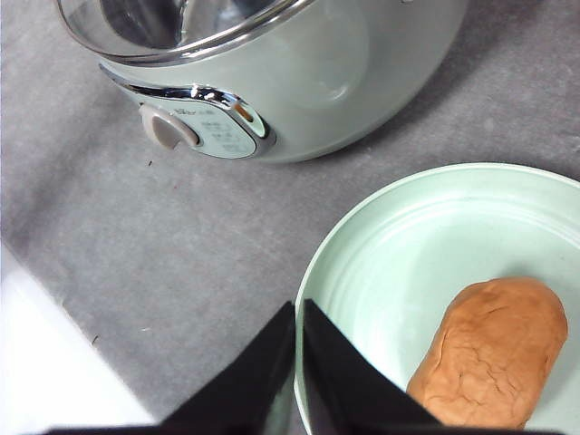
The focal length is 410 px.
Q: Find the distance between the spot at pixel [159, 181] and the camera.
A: Approximately 0.365 m
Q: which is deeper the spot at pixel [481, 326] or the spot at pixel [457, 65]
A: The spot at pixel [457, 65]
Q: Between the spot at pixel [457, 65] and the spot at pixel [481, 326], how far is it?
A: Approximately 0.187 m
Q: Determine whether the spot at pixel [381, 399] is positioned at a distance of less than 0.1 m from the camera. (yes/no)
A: Yes
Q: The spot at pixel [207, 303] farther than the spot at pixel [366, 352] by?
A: Approximately 0.059 m
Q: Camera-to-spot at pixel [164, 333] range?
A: Approximately 0.315 m
